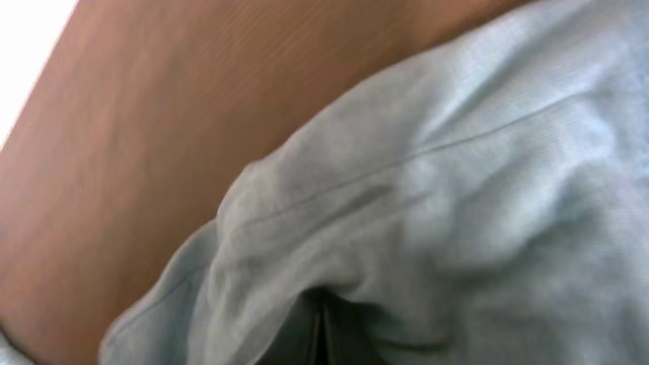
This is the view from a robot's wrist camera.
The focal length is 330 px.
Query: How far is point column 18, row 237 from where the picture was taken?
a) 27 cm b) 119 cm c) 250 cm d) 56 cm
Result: a
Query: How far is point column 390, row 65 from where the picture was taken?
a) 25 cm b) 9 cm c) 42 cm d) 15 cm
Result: b
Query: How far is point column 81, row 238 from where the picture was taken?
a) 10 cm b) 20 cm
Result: b
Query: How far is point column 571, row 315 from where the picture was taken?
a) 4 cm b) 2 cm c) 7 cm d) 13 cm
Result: c
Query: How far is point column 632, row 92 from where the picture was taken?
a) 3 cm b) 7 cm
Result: b
